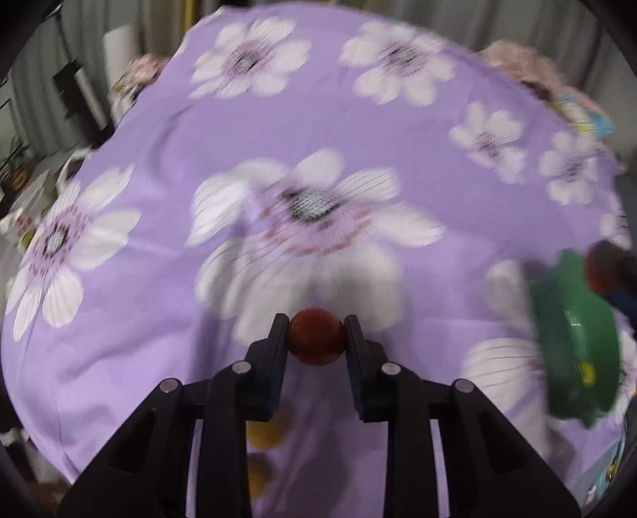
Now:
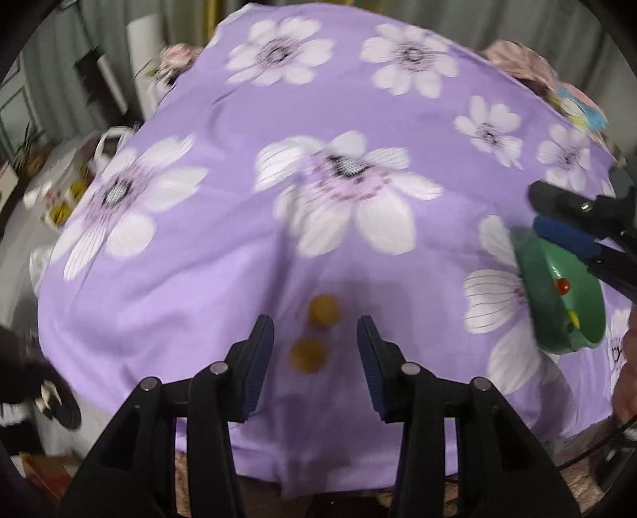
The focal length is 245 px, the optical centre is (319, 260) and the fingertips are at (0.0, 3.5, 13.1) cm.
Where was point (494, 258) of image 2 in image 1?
[504, 321]
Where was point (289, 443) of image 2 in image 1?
out of view
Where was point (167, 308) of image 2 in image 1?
[96, 397]
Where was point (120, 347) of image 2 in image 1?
[60, 433]
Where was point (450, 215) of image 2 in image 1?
[449, 266]
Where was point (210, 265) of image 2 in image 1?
[132, 353]
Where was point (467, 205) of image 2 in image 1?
[470, 248]
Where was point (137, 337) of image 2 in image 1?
[73, 426]
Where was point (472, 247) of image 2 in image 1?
[477, 309]
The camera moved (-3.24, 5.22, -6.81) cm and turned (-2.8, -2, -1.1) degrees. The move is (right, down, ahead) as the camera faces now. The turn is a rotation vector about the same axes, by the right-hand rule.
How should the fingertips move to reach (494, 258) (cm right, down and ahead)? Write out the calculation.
Same point in image 1: (504, 321)
Lens distortion: too large to triangulate
Depth ≈ 23.4 cm
Right of the camera ≈ 20.5 cm
Down from the camera ≈ -0.3 cm
Offset = (right, down, depth) - fingertips = (20.5, -0.3, 23.4) - (0.0, 3.5, 13.1) = (20.5, -3.8, 10.3) cm
Would the fingertips close on that exact spot? no
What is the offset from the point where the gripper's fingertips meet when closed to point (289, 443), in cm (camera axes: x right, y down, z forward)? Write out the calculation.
Same point in image 1: out of view, so can't triangulate
Depth ≈ 13.9 cm
Right of the camera ≈ -2.1 cm
Down from the camera ≈ 13.1 cm
Offset = (right, down, depth) - fingertips = (-2.1, 13.1, 13.9) - (0.0, 3.5, 13.1) = (-2.1, 9.6, 0.8) cm
Would the fingertips close on that exact spot? no
